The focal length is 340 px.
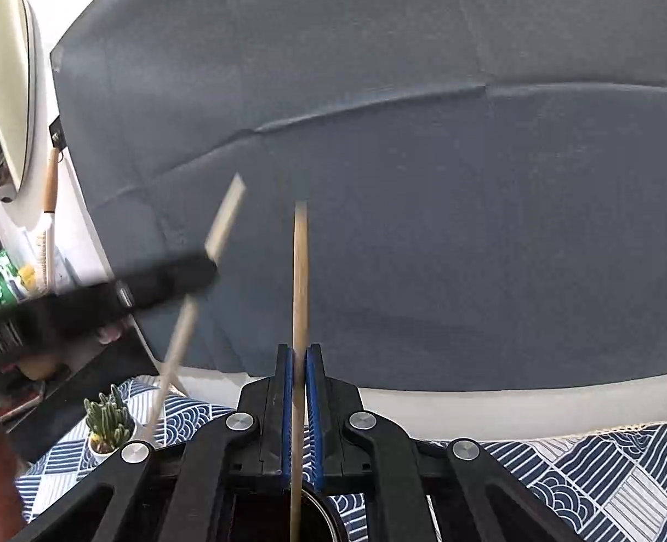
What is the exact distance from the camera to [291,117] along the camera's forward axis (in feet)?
0.93

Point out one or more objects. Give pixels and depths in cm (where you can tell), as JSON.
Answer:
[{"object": "mirror", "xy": [7, 83]}, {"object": "small potted succulent", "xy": [109, 420], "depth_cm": 27.5}, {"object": "blue-and-white patterned tablecloth", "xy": [621, 483]}]

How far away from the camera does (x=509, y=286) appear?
0.28 meters

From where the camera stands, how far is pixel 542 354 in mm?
298

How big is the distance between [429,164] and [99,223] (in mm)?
505

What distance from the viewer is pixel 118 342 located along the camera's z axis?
0.52 metres

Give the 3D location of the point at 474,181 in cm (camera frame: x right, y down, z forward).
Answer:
(11.8, -7.3, 25.6)

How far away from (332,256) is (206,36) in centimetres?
26.7

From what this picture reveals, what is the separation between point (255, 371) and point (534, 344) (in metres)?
0.37

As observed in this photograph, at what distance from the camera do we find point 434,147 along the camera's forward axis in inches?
10.05

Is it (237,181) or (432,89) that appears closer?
(432,89)

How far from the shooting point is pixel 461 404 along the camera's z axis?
0.35 meters

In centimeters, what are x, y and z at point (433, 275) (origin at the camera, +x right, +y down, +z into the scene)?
(9.4, 0.4, 30.6)

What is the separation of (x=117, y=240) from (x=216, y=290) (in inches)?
8.21

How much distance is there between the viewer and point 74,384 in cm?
42.1

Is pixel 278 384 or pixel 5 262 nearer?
pixel 278 384

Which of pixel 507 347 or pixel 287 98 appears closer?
pixel 287 98

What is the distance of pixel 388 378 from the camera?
0.38 m
